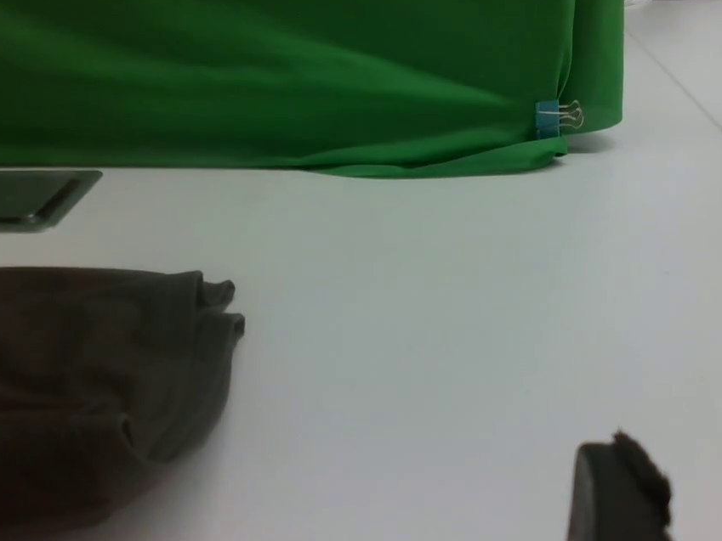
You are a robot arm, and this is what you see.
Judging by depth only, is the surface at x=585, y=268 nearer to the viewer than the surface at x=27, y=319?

No

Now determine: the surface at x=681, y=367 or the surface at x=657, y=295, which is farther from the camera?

I'd go with the surface at x=657, y=295.

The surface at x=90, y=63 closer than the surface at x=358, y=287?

No

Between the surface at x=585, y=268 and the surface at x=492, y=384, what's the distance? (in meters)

About 0.144 m.

